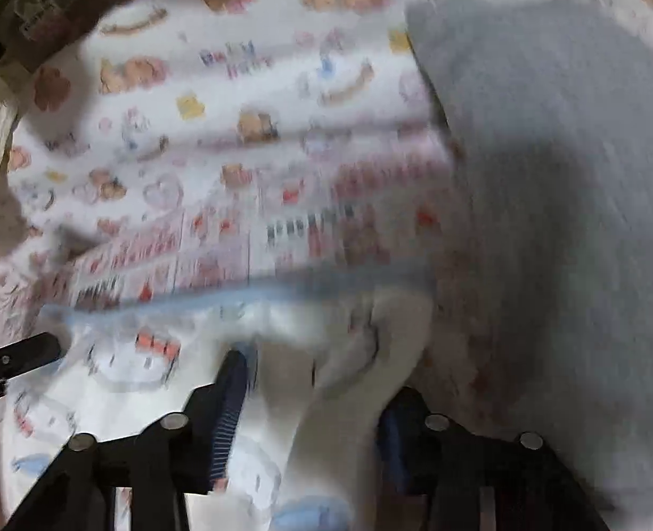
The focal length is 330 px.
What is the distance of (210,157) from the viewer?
0.21 m

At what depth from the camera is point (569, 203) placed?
73 mm

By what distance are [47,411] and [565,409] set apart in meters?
0.29

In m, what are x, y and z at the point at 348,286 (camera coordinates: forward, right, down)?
(0.155, 0.010, 0.010)

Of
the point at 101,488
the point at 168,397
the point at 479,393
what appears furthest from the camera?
the point at 168,397

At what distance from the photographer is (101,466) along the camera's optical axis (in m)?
0.06

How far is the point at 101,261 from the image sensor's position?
22.2cm

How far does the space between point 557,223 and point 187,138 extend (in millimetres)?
201

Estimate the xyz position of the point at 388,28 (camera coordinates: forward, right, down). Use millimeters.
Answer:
(149, 37, -134)

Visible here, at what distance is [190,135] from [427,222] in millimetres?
151

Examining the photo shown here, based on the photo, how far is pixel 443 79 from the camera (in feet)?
0.42

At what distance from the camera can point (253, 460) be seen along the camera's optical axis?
12.0 cm

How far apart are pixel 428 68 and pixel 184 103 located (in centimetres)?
14.1

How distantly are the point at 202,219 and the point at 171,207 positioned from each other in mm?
45

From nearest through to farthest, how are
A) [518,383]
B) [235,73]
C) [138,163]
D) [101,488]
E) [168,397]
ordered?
1. [101,488]
2. [518,383]
3. [168,397]
4. [235,73]
5. [138,163]

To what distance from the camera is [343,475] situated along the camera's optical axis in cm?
8.3

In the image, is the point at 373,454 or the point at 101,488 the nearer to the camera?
the point at 101,488

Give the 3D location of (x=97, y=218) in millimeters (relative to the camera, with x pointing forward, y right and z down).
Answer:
(236, -201, -43)

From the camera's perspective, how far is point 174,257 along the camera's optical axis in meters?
0.20

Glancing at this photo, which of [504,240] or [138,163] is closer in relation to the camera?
[504,240]

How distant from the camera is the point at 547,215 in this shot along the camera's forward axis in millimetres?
80

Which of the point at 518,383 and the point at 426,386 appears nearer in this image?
the point at 518,383

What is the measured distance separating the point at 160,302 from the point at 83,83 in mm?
149
